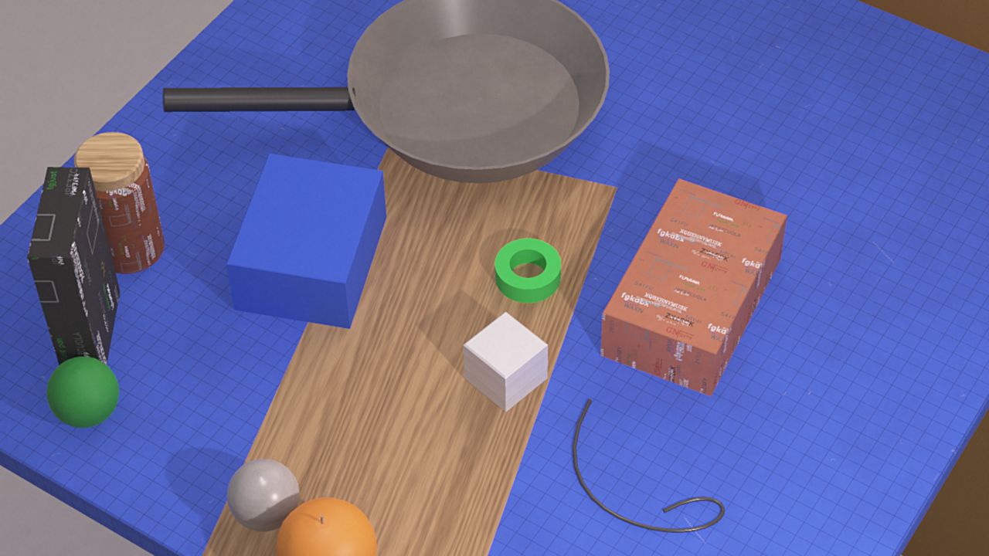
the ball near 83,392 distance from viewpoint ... 1.6 meters.
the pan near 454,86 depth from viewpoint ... 1.9 meters.
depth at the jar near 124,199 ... 1.7 meters.
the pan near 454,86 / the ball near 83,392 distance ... 0.5 meters.
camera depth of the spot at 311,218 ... 1.7 meters.
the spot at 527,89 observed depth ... 1.9 meters.
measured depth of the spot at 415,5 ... 1.9 meters.
